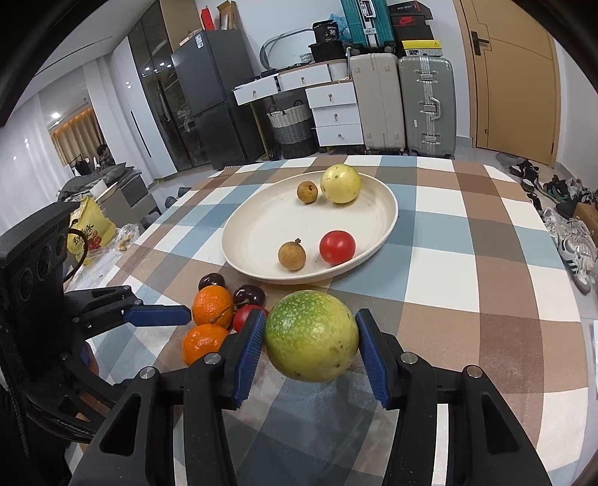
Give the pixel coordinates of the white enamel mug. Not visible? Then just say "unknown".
unknown
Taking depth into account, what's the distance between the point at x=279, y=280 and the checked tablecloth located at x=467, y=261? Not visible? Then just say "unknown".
The distance is about 0.20 metres.
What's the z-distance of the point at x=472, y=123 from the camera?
It's about 1.51 metres away.
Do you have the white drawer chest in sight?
Yes.
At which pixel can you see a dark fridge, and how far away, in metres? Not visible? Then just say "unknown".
x=209, y=97, 1.76 metres
